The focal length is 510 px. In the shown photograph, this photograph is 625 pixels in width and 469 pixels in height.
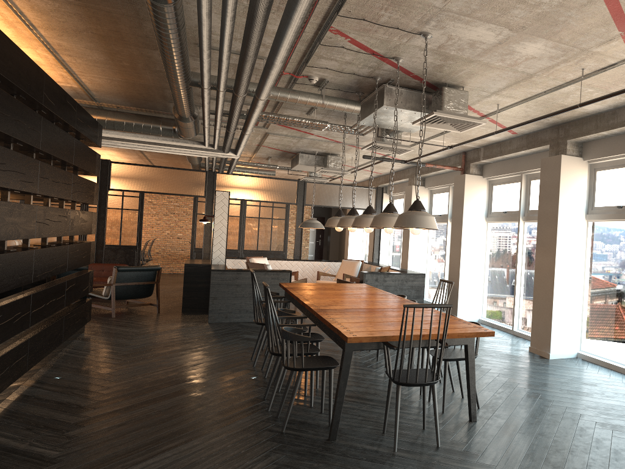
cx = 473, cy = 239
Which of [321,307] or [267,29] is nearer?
[267,29]

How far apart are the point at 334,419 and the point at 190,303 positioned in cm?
637

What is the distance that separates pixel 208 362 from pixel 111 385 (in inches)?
40.2

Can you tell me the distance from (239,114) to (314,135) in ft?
9.98

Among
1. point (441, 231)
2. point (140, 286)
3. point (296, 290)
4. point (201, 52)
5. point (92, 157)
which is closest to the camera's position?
point (201, 52)

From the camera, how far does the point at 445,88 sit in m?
5.23

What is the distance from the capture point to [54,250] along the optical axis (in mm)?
4971

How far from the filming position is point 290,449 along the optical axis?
11.3 ft

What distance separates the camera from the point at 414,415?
4.24 metres

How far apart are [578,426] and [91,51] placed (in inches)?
224

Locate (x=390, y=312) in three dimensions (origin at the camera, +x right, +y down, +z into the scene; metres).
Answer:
(-0.76, 0.67, 4.66)

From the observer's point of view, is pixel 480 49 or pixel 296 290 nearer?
pixel 480 49

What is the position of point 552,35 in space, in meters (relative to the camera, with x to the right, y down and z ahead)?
(0.61, -1.57, 3.92)

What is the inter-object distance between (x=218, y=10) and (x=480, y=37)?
1.98m

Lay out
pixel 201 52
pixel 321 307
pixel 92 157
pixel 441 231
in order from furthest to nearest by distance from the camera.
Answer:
pixel 441 231 → pixel 92 157 → pixel 321 307 → pixel 201 52

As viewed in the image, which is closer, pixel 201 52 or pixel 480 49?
pixel 201 52

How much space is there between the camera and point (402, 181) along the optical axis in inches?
499

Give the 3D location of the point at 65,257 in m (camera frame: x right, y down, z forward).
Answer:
(-4.34, 0.19, 5.40)

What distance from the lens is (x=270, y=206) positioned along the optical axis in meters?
13.0

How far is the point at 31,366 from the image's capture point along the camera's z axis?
14.8ft

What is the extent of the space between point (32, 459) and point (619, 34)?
4.83 m

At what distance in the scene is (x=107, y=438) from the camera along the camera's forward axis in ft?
11.4

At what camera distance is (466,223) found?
29.9 feet
